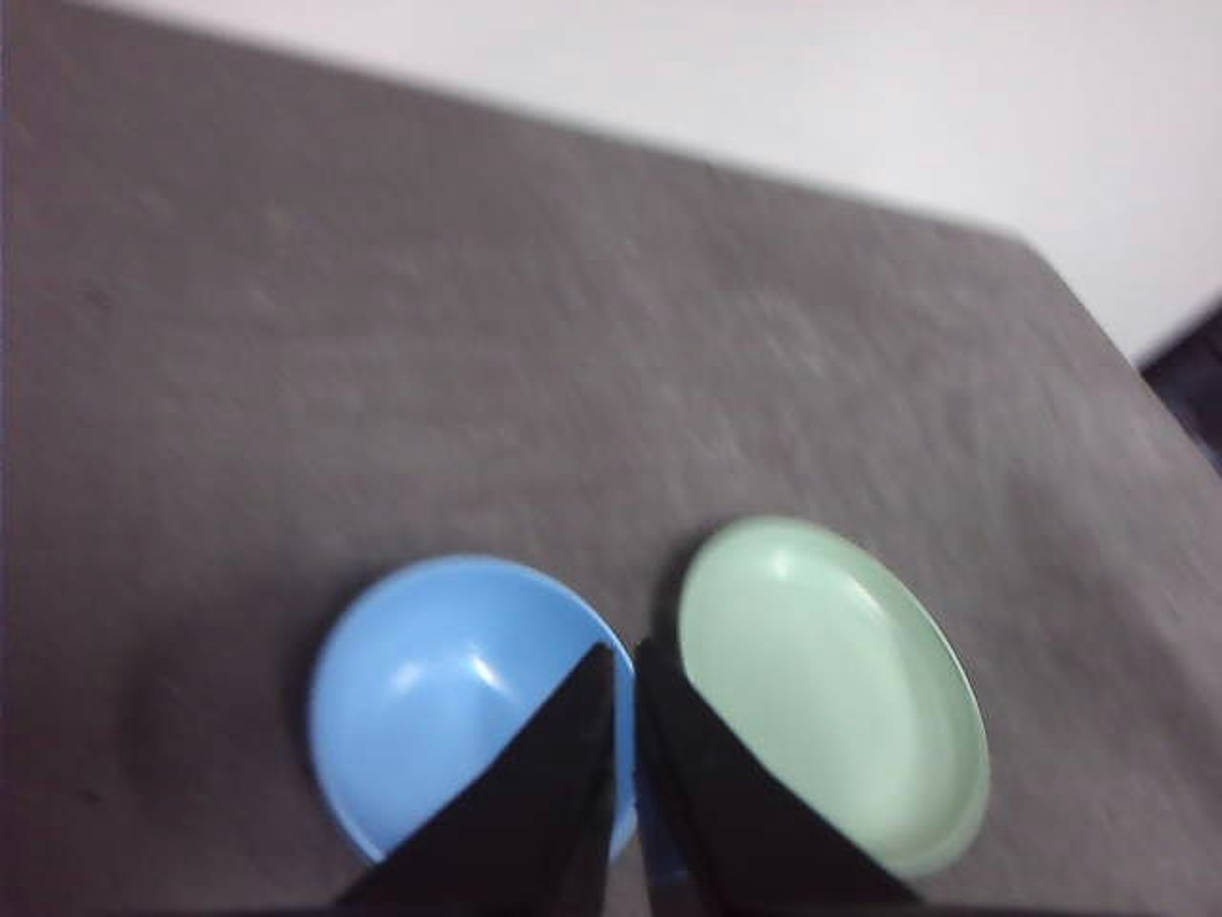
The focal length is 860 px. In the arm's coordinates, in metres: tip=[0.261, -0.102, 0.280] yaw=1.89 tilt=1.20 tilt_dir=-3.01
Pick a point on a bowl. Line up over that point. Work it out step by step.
Bowl: pixel (812, 650)
Going straight down, the gripper lands: below the image
Error right in the image ~ 0.233 m
Error up in the image ~ 0.215 m
Image right, in the arm's axes = (cos(yaw), sin(yaw)) = (cos(1.89), sin(1.89)) = (-0.314, 0.949)
Image up, in the arm's axes = (-sin(yaw), cos(yaw)) = (-0.949, -0.314)
Move = error right * image right + error up * image up = 0.233 * (-0.314, 0.949) + 0.215 * (-0.949, -0.314) = (-0.277, 0.154) m
New position = tip + move = (0.261, -0.102) + (-0.277, 0.154) = (-0.016, 0.052) m
Distance to move = sqrt((-0.277)**2 + 0.154**2) = 0.317 m
Already lined up (within 0.02 m)? 0.317 >= 0.02, so no
